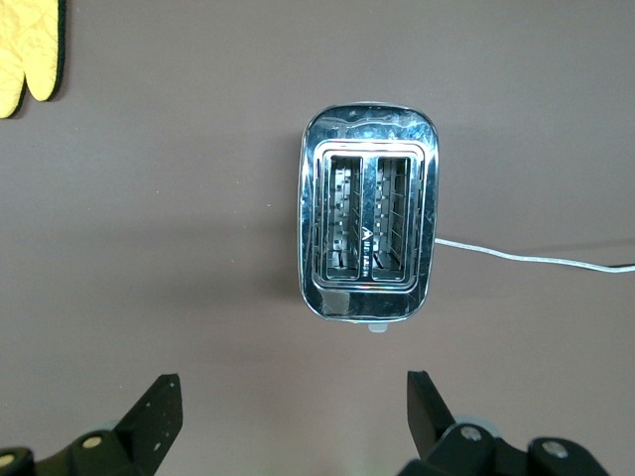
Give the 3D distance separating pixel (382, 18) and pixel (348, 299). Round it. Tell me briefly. distance from pixel (382, 18) to pixel (348, 299) is roughly 16in
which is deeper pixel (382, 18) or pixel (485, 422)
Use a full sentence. In terms of distance to the camera, between pixel (382, 18) and pixel (485, 422) the larger belongs to pixel (485, 422).
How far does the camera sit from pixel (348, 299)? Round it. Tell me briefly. The depth of pixel (348, 299) is 17in.
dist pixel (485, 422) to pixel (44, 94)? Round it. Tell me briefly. The 3D distance between pixel (485, 422) and pixel (44, 94) comes to 36in.
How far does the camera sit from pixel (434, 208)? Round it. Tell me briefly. The distance from the camera to pixel (434, 208) is 17in.
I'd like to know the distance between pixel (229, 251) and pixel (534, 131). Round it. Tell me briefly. From pixel (229, 251) to pixel (534, 131) it is 20in.
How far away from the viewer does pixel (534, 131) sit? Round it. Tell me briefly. The camera sees pixel (534, 131) at a depth of 23in.
